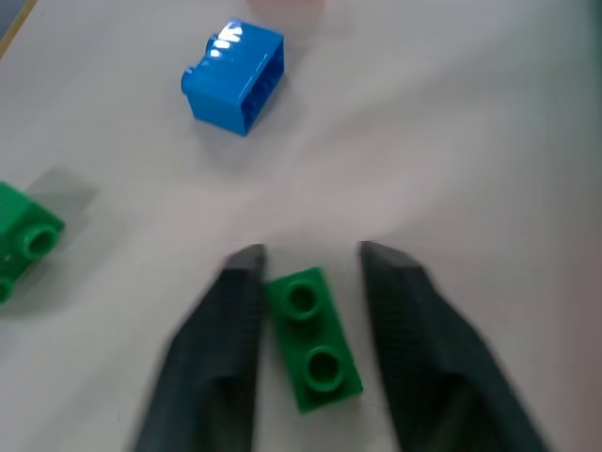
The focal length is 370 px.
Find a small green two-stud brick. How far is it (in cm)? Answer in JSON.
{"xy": [314, 339], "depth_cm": 9.1}
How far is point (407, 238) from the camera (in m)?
0.109
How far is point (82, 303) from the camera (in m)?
0.107
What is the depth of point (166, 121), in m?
0.131
